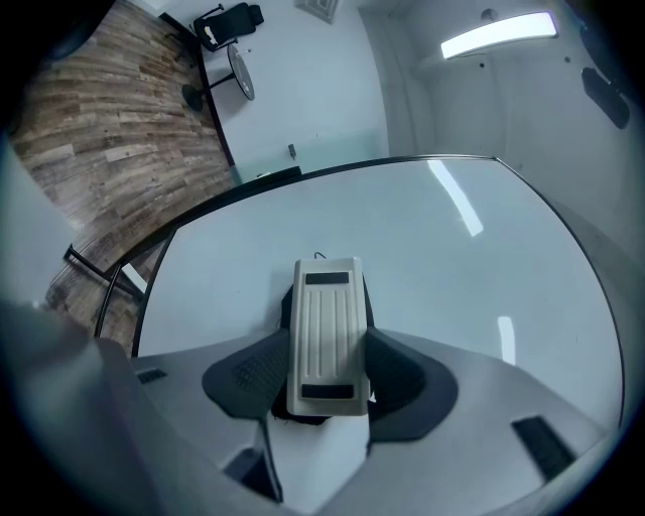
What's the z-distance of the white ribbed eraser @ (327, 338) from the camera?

9 cm

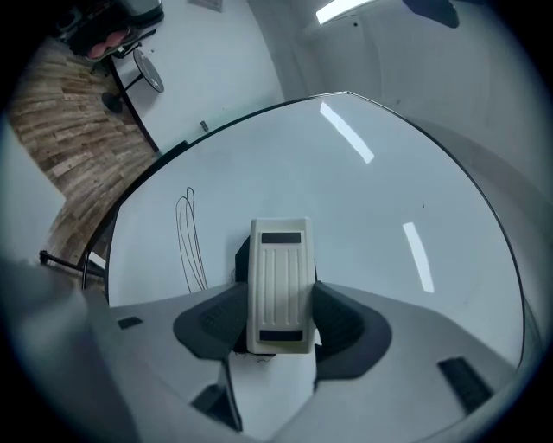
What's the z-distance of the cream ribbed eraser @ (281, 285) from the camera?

10 cm

